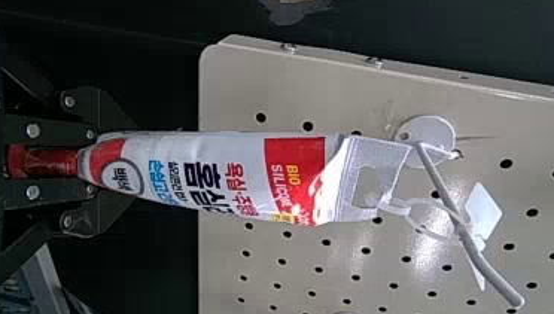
| viewer distance to pixel (289, 127) | 19.7 cm. |
| shallower of pixel (527, 313) and pixel (341, 11) | Pixel (341, 11). |
| range to pixel (395, 97) | 17.8 cm. |
| pixel (240, 109)/pixel (34, 283) closer to camera | Pixel (240, 109). |
| depth reading for pixel (411, 91) | 17.5 cm. |
| distance between pixel (240, 109) and pixel (527, 313) | 25.5 cm. |
